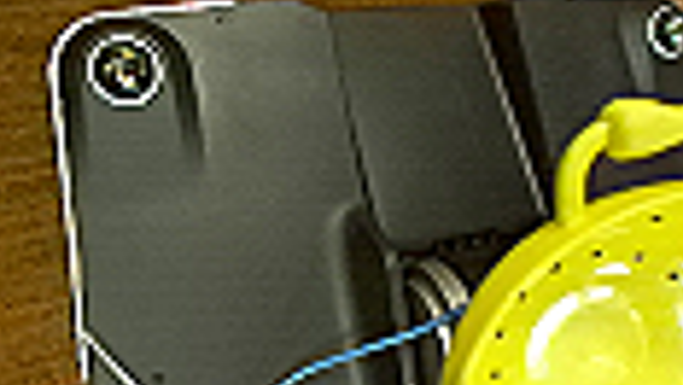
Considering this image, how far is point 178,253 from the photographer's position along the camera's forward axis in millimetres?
402

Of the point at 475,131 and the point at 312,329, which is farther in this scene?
the point at 475,131

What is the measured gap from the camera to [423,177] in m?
0.49

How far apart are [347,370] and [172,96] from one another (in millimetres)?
254

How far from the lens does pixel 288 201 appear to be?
1.402 feet

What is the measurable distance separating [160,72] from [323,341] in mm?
244

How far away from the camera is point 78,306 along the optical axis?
0.38 m

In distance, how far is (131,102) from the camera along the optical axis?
0.41 meters

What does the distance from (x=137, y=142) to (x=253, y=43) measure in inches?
5.01

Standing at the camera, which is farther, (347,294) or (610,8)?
(610,8)

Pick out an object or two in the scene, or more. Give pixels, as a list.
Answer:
- yellow perforated bowl (650, 323)

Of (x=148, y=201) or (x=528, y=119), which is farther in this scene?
(x=528, y=119)

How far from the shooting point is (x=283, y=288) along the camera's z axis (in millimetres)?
410

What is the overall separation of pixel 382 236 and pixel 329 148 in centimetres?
9.2

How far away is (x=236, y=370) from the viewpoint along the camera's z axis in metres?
0.39

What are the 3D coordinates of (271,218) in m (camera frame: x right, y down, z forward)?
(-0.055, 0.021, 0.421)

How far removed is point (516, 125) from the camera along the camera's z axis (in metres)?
0.53

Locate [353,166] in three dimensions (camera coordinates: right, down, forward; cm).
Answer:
(1.0, -2.2, 44.6)
